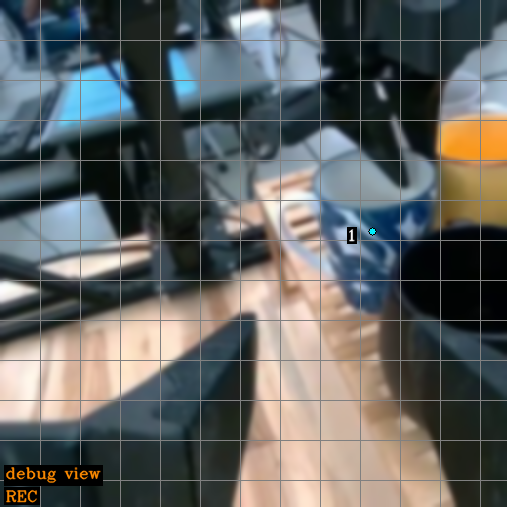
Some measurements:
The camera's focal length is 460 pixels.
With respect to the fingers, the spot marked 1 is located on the right.
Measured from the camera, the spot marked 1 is 29 cm away.
